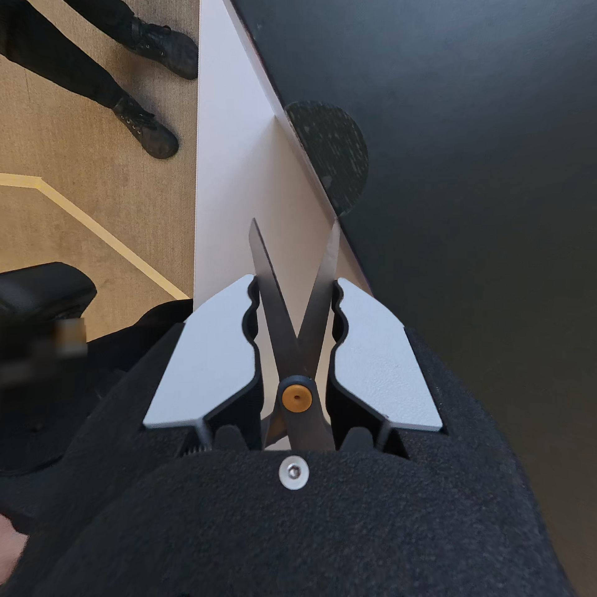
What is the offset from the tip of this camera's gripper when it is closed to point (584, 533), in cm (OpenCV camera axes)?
(17.3, 15.0, 0.7)

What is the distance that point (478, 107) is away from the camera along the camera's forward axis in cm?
10.0

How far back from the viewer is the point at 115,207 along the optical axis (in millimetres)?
1064

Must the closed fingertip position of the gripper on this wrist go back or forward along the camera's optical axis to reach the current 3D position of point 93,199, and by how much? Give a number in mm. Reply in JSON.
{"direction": "forward", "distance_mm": 919}

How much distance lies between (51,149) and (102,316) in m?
0.722

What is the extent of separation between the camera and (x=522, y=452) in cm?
13.9

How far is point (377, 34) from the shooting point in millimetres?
96

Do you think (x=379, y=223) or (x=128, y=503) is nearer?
(x=128, y=503)

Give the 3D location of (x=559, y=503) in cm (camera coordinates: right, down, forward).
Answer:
(15.2, 11.9, 14.6)

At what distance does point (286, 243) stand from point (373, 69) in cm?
23.6

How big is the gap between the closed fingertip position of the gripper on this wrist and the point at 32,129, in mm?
1528

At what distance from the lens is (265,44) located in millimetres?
100

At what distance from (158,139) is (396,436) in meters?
1.205

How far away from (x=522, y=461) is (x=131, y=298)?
138.2 centimetres

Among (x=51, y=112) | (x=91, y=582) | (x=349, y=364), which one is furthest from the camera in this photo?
(x=51, y=112)

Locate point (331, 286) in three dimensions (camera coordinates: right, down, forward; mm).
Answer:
(16, -6, 122)

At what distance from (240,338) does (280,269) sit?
0.853ft

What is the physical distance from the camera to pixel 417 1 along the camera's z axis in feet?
0.304

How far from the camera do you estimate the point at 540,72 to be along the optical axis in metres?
0.095

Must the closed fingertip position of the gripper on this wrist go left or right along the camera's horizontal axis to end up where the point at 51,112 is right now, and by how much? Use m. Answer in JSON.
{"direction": "left", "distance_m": 0.967}

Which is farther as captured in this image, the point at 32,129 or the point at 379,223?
the point at 32,129

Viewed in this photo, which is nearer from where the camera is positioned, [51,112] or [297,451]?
[297,451]

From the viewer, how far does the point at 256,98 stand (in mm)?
287

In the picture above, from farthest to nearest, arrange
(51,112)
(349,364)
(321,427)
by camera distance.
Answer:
(51,112)
(321,427)
(349,364)

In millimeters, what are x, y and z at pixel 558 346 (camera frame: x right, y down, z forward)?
(127, 24, 122)

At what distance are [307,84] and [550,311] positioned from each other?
0.150 metres

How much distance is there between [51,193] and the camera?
1.072m
